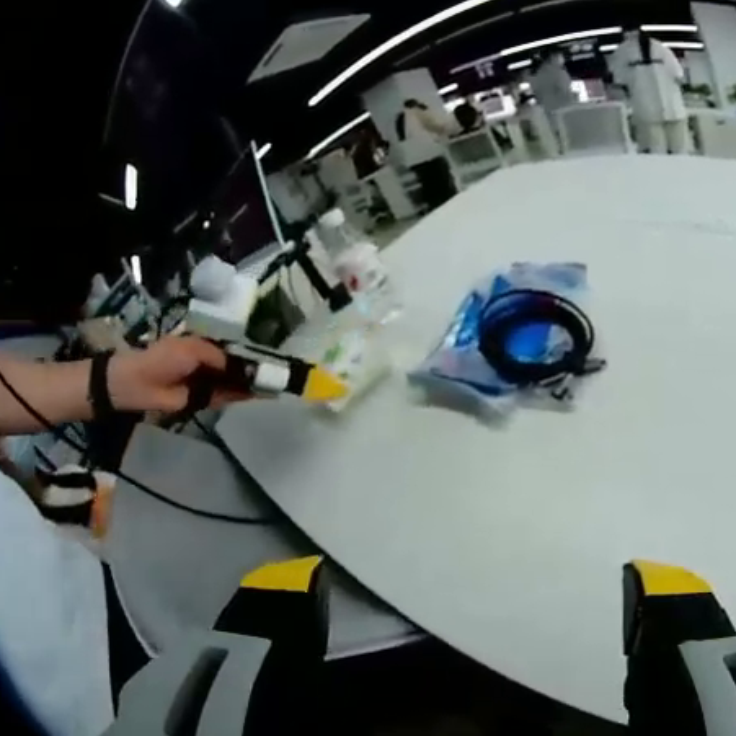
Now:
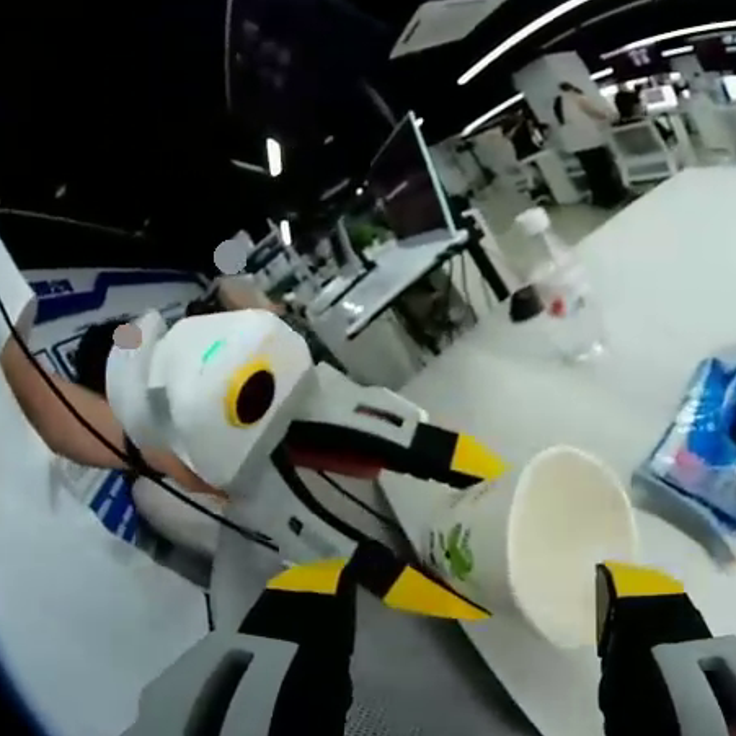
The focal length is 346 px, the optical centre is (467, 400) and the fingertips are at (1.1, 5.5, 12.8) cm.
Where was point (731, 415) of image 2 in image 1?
[479, 319]
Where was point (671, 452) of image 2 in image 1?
[438, 355]
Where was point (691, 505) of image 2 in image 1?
[456, 385]
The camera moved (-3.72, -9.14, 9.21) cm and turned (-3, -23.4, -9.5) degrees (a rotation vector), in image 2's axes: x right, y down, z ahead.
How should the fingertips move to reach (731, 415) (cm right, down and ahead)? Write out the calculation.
Match in image 1: (479, 319)
Lens distortion: significant, but it mostly cancels in the depth
Without the rotation = (479, 319) rotated by (3, 23.4, 9.5) degrees = (649, 305)
Disparity in y = 305 − 415 = -110 px
Pixels from centre = 305 − 400 = -95 px
Depth = (focal length × move down − pixels from centre × move ahead) ÷ disparity = (346 × (-9.14) − (-95) × 9.21) ÷ (-110) = (-3162.44 − (-874.95)) ÷ (-110) = -2287.49 ÷ (-110) = 20.8 cm
Right of the camera ≈ 20.3 cm
Down from the camera ≈ 1.1 cm
From the fingertips = (right, down, depth) − fingertips = (20.3, 1.1, 20.8) − (1.1, 5.5, 12.8) = (19.2, -4.4, 8.0) cm
Between the fingers? no
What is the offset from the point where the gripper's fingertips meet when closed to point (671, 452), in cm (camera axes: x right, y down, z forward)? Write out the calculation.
Match in image 1: (438, 355)
Lens distortion: too large to triangulate
Estimated depth ≈ 22.4 cm
Right of the camera ≈ 15.2 cm
Down from the camera ≈ 3.9 cm
From the fingertips = (right, down, depth) − fingertips = (15.2, 3.9, 22.4) − (1.1, 5.5, 12.8) = (14.1, -1.6, 9.6) cm
Between the fingers? no
